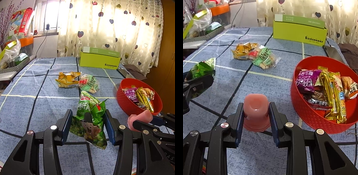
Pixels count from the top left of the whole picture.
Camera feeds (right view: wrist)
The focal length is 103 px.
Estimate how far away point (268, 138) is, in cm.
16.9
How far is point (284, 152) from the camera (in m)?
0.143
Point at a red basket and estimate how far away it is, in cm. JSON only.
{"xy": [310, 113], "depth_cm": 15.4}
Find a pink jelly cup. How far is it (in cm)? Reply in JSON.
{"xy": [256, 112], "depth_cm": 9.7}
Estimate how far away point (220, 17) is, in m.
0.749
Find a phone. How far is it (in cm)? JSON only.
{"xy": [333, 53], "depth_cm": 35.0}
